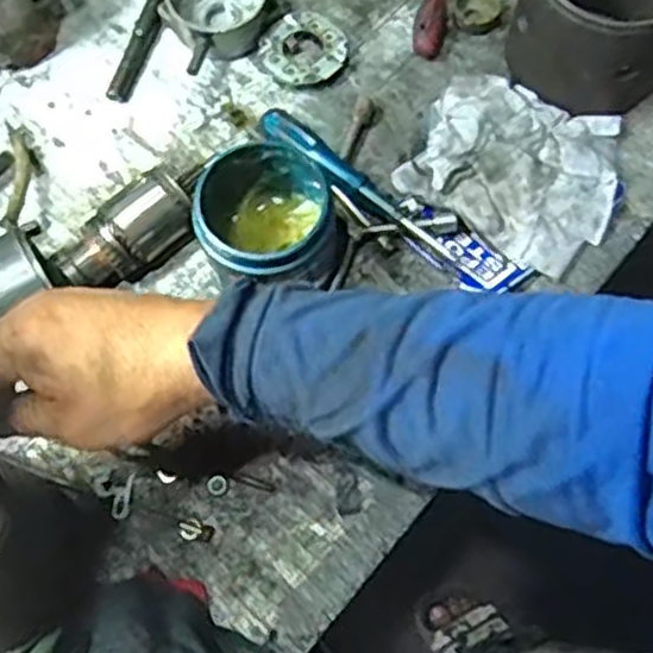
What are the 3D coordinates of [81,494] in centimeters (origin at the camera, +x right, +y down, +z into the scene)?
(-16.4, 11.1, 57.2)

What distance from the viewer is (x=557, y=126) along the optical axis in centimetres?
64.4

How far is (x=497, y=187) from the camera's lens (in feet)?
2.050

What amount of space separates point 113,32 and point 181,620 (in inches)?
18.59

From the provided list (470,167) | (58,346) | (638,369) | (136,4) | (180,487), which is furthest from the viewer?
(136,4)

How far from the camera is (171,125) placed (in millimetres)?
668

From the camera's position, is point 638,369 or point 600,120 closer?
point 638,369

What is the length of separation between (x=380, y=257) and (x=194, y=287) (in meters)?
0.140

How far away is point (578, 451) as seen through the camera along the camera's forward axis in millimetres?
337

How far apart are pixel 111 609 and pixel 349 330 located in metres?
0.275

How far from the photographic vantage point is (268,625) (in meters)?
0.545

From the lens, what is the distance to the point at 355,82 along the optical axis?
2.223 feet

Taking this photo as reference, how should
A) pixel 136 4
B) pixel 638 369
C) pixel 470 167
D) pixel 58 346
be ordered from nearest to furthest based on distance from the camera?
1. pixel 638 369
2. pixel 58 346
3. pixel 470 167
4. pixel 136 4

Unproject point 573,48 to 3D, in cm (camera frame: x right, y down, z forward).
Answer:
(18.1, -20.4, 59.1)

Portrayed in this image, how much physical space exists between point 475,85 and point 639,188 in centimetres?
15.5

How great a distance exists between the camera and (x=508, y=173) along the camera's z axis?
0.625 m

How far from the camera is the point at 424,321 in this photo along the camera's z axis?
0.372 m

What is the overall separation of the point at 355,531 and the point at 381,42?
0.404 metres

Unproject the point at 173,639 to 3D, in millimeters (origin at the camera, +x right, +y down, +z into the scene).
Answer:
(-92, 187, 518)

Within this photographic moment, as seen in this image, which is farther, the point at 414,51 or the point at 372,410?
the point at 414,51

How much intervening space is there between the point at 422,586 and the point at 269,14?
963 millimetres

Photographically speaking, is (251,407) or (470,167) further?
(470,167)

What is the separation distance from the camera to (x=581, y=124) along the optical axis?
0.645 metres
